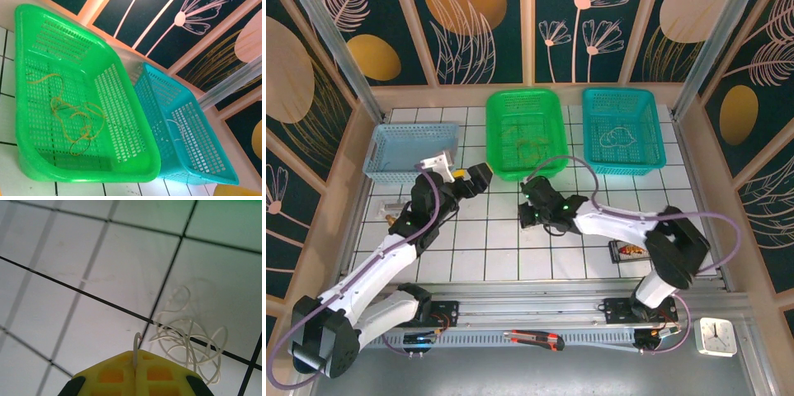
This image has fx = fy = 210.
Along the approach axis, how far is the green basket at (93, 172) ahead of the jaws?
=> ~0.149 m
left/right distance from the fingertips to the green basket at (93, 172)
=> Left 0.015 m
